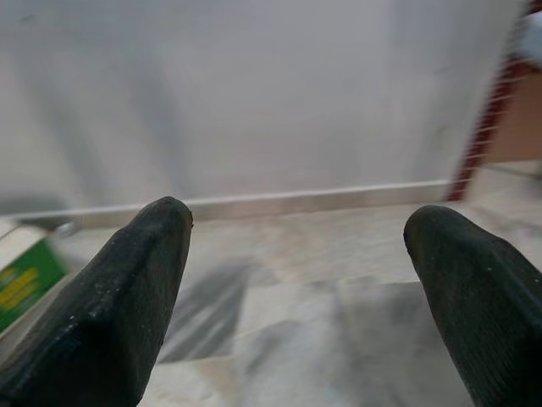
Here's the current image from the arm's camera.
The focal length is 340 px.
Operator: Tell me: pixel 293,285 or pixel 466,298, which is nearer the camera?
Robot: Pixel 466,298
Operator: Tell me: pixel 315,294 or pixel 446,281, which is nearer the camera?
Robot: Pixel 446,281
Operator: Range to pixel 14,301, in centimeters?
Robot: 91.1 centimeters
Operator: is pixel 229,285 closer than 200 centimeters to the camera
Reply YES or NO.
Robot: YES
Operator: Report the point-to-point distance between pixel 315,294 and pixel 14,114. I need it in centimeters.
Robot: 95.1 centimeters
